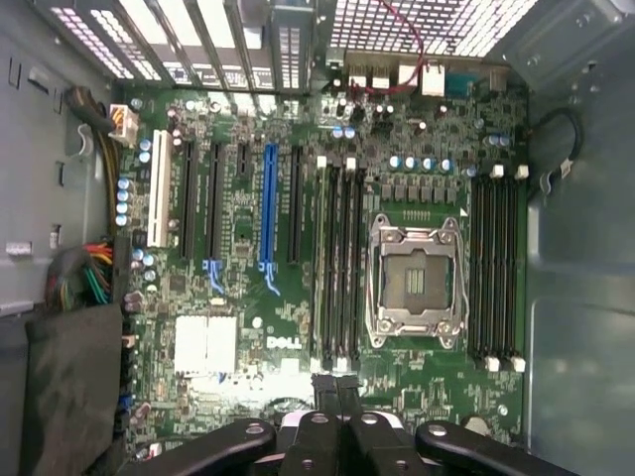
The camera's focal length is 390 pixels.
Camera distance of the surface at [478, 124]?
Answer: 31.6 cm
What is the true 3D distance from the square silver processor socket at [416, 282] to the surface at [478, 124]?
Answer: 13.8 cm
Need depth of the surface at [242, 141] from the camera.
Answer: 30.6 cm
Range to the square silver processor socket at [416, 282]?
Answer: 30.7 cm
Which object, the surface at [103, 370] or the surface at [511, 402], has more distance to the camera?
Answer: the surface at [511, 402]
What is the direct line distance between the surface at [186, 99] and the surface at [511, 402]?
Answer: 35.3 cm
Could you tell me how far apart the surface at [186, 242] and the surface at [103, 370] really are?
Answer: 10.2 cm
